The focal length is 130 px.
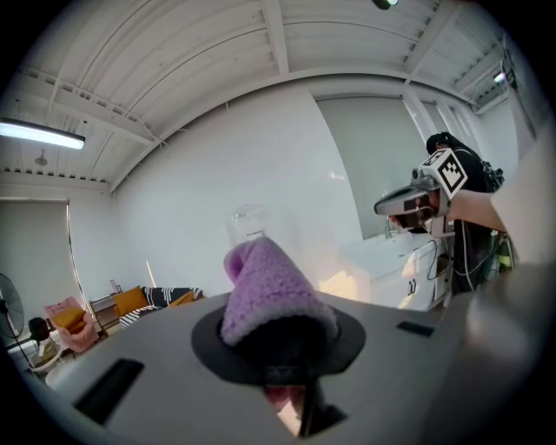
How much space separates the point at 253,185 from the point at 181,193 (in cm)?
94.9

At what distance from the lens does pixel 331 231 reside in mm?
1131

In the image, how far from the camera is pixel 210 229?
1.32 meters

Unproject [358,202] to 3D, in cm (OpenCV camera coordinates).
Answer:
(77.5, -19.0, 112.7)

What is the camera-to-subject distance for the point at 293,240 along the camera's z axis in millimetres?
1183

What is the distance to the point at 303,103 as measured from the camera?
1.12 metres

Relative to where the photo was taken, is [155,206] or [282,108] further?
[155,206]

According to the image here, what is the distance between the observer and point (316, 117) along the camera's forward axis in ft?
3.63

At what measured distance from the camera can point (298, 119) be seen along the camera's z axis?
1.13 m

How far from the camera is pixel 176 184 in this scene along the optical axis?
1.38m

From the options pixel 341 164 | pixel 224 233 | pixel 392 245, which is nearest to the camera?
pixel 392 245

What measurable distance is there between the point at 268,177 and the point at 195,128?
126.2 centimetres

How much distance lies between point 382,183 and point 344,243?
75.1 cm

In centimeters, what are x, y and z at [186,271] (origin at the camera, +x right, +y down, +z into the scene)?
(-113.9, 61.5, 139.9)

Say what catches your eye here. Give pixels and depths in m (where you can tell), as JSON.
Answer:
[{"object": "cloth", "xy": [265, 283]}, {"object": "bottle", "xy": [247, 227], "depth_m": 0.749}]

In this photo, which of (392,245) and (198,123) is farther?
(198,123)

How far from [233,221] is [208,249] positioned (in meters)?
0.82

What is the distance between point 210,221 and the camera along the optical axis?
4.303 ft
